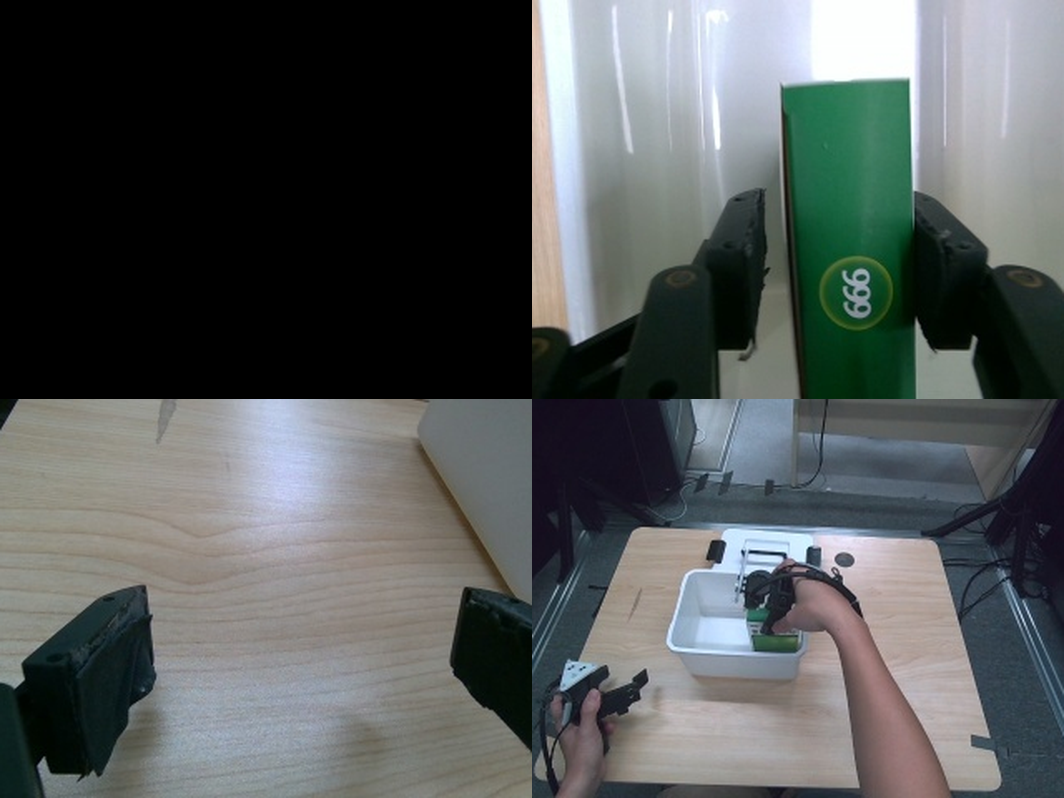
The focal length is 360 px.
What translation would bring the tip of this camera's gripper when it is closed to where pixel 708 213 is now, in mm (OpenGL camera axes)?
(-62, -2, -103)

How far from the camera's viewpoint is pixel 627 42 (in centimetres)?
20.3

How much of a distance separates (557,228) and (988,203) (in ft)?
0.85

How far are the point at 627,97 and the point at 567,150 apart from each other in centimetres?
4.6

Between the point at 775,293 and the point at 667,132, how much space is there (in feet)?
0.38

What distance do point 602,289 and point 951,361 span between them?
0.22m

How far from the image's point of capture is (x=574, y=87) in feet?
0.67

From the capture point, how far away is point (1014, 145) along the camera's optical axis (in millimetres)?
220

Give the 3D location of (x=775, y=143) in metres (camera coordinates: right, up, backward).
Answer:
(-0.013, 0.033, -0.215)

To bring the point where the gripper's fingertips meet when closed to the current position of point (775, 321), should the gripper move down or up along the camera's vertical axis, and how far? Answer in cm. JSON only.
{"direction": "down", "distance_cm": 7.0}

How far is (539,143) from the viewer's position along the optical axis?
20.7 cm

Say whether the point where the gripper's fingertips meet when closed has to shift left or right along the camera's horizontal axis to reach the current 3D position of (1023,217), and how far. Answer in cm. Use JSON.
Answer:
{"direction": "right", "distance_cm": 13.1}

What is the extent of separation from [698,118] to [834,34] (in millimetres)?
93

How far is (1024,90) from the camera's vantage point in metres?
0.22

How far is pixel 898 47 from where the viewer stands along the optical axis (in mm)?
214

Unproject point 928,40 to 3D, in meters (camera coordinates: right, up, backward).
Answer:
(0.078, 0.095, -0.214)

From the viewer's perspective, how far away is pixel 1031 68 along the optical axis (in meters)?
0.22

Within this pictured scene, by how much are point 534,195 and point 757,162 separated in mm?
130

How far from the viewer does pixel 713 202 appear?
0.706 feet

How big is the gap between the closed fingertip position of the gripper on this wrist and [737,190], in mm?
114

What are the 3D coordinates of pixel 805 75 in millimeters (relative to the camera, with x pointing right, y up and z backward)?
(4, 73, -212)

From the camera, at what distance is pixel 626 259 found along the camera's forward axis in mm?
215
